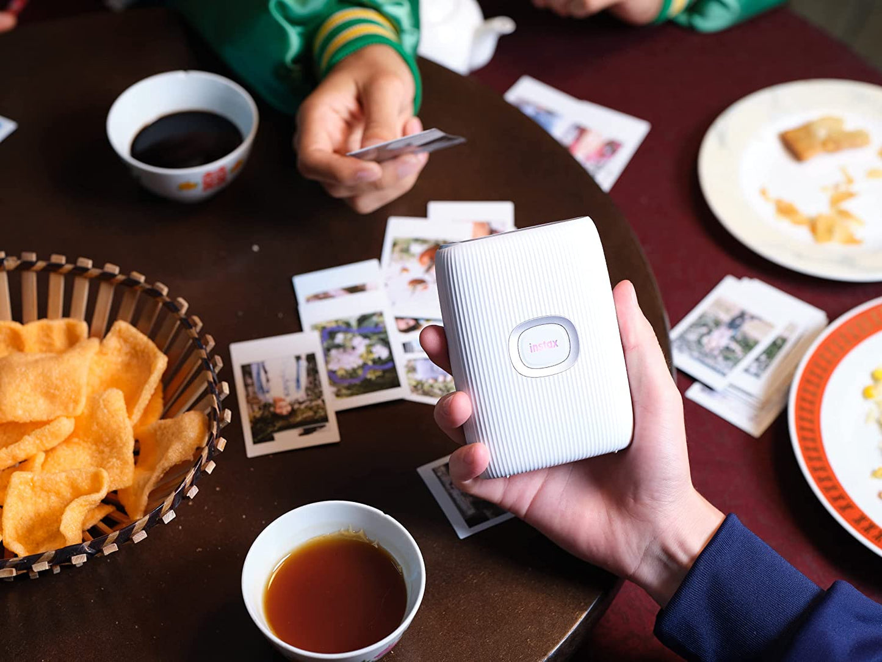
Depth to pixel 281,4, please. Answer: roughly 0.887 metres
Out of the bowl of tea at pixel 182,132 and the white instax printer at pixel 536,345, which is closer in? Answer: the white instax printer
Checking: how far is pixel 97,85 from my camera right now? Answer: roughly 0.892 metres
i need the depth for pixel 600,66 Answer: roughly 1.026 metres
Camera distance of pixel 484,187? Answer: roughly 0.838 metres
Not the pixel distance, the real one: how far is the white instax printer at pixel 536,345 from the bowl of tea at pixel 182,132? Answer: roughly 0.345 metres
